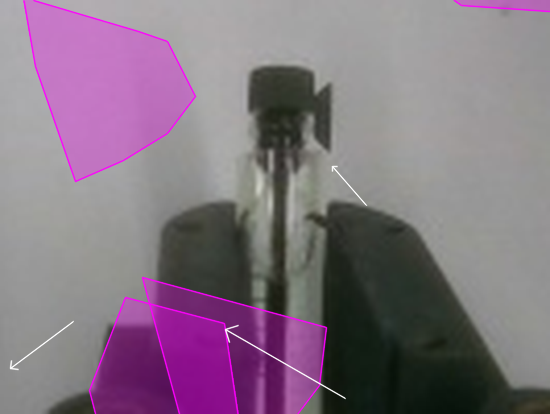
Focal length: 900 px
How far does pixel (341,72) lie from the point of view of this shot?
about 14.9 cm
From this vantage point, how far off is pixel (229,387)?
about 7.4 cm
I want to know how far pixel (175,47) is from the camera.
about 14.7 cm
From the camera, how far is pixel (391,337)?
about 7.6 cm
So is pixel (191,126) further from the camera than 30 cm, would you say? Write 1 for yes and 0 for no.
0
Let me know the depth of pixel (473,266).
about 14.7 cm
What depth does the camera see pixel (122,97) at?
about 14.4 cm
